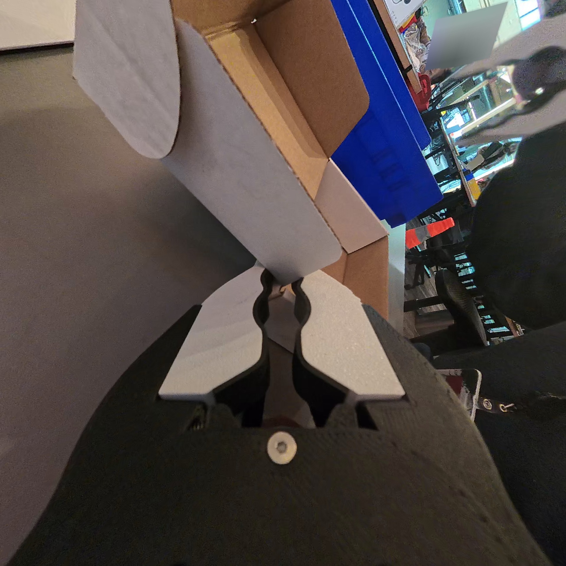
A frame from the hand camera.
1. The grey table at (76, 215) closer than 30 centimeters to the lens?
yes
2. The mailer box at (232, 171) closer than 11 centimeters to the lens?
yes
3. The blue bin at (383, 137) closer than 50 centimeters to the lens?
yes
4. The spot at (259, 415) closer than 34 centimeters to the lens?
yes
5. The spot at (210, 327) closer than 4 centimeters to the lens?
no
